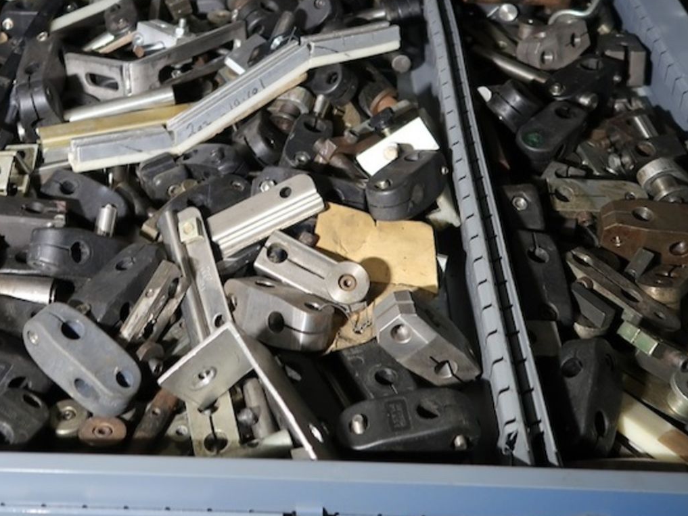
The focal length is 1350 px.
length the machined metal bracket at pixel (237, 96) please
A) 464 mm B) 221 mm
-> B
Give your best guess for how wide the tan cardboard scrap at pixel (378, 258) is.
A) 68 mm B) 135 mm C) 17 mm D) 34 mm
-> A
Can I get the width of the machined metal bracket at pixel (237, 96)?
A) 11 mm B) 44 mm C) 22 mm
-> C
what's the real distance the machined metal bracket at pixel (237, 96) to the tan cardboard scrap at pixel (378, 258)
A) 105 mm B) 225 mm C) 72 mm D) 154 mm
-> D
